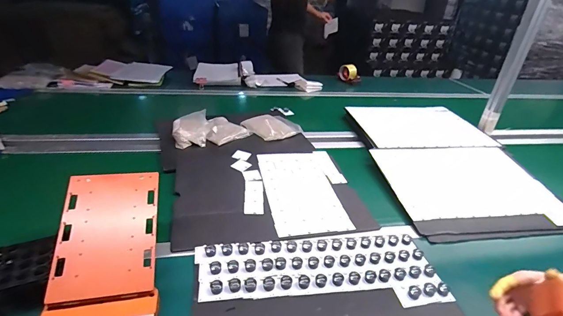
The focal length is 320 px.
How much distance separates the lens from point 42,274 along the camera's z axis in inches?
21.07

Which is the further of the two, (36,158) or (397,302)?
(36,158)

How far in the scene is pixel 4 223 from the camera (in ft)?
2.976

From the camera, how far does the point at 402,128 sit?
1261 millimetres

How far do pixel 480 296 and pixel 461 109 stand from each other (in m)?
1.202

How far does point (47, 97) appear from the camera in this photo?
1390 mm

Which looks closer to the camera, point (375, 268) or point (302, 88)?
point (375, 268)

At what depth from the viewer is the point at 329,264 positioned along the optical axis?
666 millimetres

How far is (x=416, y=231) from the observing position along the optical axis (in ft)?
2.582

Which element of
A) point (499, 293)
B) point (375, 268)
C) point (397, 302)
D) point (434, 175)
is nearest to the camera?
point (499, 293)

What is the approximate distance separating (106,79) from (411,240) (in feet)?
4.635

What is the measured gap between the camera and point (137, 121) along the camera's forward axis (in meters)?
1.511

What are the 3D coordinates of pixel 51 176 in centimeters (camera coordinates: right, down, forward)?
(-69.0, 5.5, 97.3)

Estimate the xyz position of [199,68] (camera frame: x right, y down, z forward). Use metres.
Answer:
(-0.426, -0.468, 1.687)

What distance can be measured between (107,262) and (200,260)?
0.168 m

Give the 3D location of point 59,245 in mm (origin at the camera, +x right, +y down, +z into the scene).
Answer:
(-378, 150, 553)

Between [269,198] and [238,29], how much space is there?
6.465 feet

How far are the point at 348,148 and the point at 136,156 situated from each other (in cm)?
69.0

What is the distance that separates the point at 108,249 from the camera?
56.9 centimetres

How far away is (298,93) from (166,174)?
0.856 m

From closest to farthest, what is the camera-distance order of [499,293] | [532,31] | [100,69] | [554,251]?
1. [499,293]
2. [554,251]
3. [532,31]
4. [100,69]

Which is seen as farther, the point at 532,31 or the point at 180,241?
the point at 532,31

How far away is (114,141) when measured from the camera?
104.3 cm
